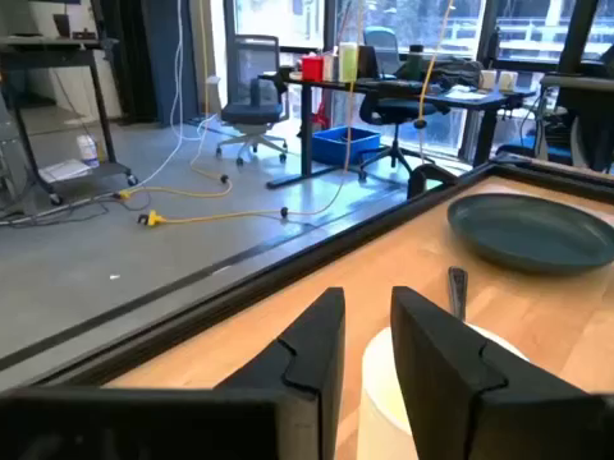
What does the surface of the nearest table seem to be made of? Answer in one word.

Wood

What is the distance between the camera and the plate at (535,234), in cm? Use a full sentence.

Relative to the camera, the plate at (535,234) sits at a depth of 52 cm.

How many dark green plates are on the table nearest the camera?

Just one.

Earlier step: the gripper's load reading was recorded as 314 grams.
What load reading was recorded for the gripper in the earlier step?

The recorded load reading was 314 grams.

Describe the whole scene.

A black gripper is over a light wooden tabletop with a dark round plate and a white cylindrical object holding a dark-handled utensil. Behind it is a room with a grey floor, power cords, office chairs and a cluttered desk. Large windows let in daylight at the back.

From where the camera is, is the spot at (385,377) the more distant one compared to the spot at (100,194)? (yes/no)

no

